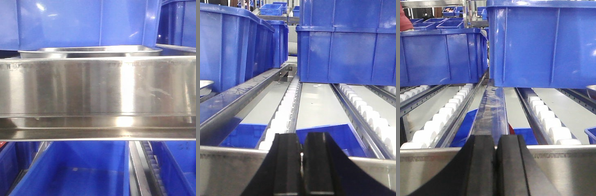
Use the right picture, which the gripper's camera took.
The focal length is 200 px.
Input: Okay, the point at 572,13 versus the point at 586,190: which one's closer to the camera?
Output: The point at 586,190.
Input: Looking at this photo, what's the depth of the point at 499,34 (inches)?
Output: 16.3 inches.
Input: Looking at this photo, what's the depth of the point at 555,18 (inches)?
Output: 15.8 inches.
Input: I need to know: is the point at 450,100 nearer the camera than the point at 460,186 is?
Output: No.
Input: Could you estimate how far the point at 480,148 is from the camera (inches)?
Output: 3.6 inches.
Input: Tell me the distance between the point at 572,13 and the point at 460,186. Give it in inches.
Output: 16.3 inches.
